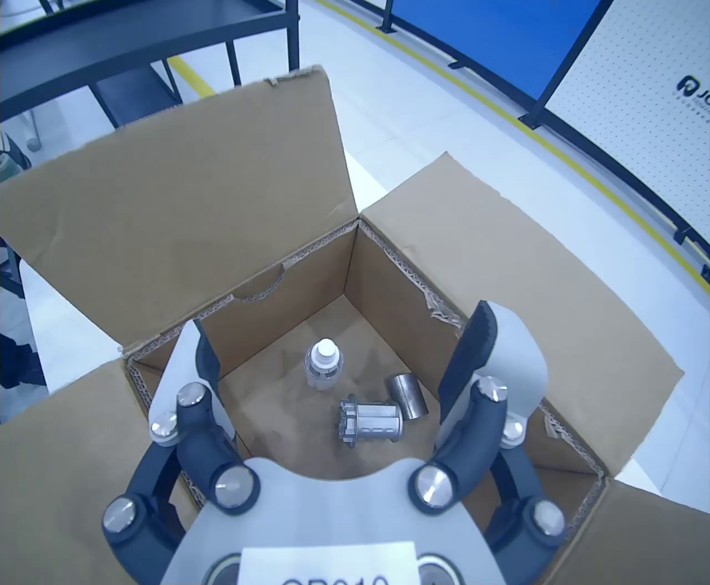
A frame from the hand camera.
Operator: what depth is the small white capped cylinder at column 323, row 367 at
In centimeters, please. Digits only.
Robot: 24.4
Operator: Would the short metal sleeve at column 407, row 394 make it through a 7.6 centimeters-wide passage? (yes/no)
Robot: yes
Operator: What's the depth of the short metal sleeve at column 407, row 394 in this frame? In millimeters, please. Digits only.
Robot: 314
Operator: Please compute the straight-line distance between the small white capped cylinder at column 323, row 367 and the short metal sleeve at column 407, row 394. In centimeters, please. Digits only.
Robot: 12.7
